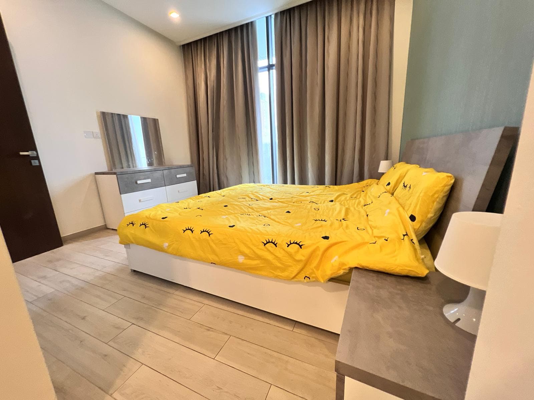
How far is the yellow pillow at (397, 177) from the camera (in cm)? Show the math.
Edge pixels: (416, 164), (389, 192)
Real span: about 29.5 cm
Apparent span = sqrt((416 - 389)^2 + (192 - 164)^2) = 39 px
Focal length: about 220 px
Distance = focal length * real span / apparent span = 220 * 29.5 / 39 = 166.4 cm
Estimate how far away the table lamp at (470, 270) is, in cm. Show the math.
Edge pixels: (484, 211), (459, 327)
Real span: about 31.7 cm
Apparent span = sqrt((484 - 459)^2 + (327 - 211)^2) = 119 px
Distance = focal length * real span / apparent span = 220 * 31.7 / 119 = 58.6 cm
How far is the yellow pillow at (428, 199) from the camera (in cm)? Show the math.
Edge pixels: (453, 176), (417, 240)
Real span: about 35.8 cm
Apparent span = sqrt((453 - 417)^2 + (240 - 176)^2) = 73 px
Distance = focal length * real span / apparent span = 220 * 35.8 / 73 = 107.9 cm
